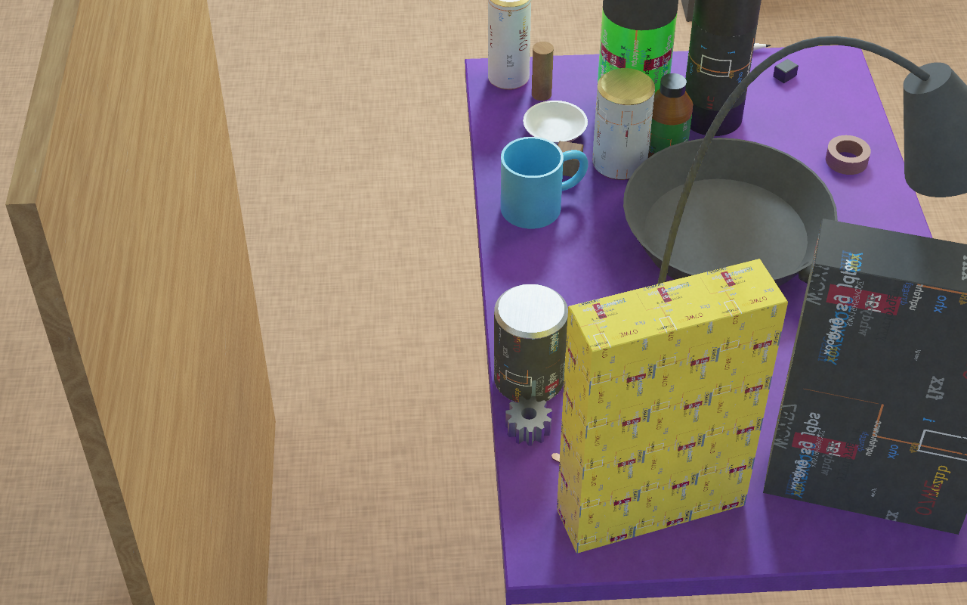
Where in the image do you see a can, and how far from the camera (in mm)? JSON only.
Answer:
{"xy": [529, 342], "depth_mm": 1473}

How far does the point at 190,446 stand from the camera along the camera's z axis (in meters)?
1.601

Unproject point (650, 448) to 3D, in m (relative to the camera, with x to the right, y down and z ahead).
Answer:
(0.150, 0.131, 1.337)

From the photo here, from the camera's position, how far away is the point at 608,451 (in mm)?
1318

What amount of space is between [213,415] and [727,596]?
0.888m

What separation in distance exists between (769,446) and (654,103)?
0.458 metres

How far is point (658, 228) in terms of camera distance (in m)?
1.723

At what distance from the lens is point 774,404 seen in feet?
5.077

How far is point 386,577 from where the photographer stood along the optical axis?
2272mm

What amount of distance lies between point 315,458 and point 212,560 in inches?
27.84

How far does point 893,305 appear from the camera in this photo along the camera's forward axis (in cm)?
124.7

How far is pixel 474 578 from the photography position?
7.450 feet

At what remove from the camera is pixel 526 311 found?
148.8cm

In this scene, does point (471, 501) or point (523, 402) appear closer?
point (523, 402)

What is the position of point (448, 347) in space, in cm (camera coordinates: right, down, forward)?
(-6.1, 7.8, 259.3)

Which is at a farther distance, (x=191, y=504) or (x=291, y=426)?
(x=291, y=426)

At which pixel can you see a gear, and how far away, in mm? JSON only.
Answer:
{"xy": [528, 420], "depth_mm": 1504}

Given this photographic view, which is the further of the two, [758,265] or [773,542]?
[773,542]

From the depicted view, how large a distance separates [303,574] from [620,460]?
1058 millimetres
